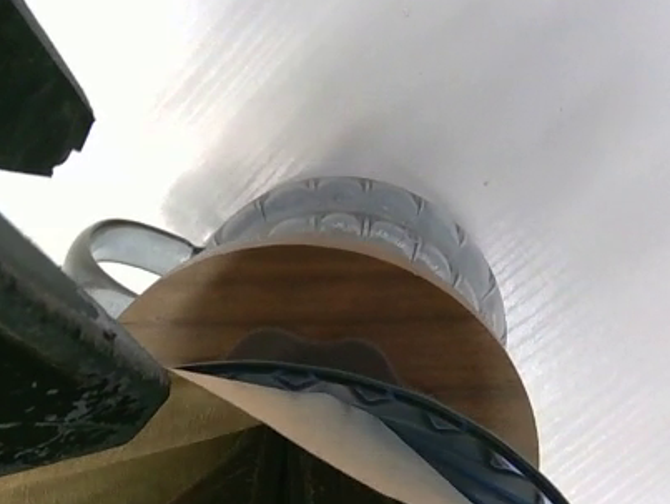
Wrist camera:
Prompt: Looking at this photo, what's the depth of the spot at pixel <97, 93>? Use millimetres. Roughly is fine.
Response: 226

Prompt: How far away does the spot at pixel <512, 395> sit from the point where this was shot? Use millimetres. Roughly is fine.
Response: 131

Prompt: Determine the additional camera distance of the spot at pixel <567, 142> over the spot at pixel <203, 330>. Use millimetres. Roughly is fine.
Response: 92

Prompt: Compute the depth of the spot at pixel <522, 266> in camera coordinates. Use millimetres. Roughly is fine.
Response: 231

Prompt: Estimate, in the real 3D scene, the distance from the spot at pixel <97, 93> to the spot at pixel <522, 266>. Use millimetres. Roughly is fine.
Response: 159

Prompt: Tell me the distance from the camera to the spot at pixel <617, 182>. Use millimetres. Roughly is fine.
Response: 223

